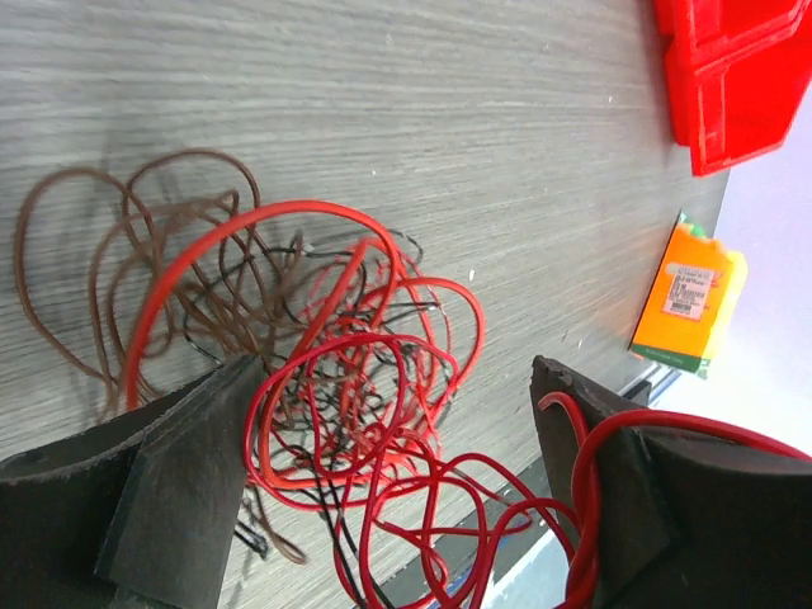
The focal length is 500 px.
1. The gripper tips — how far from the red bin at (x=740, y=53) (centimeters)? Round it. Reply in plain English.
Straight-line range from the fingertips to the red bin at (x=740, y=53): 35 cm.
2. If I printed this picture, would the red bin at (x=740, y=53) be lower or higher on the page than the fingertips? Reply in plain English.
In the picture, the red bin at (x=740, y=53) appears higher than the fingertips.
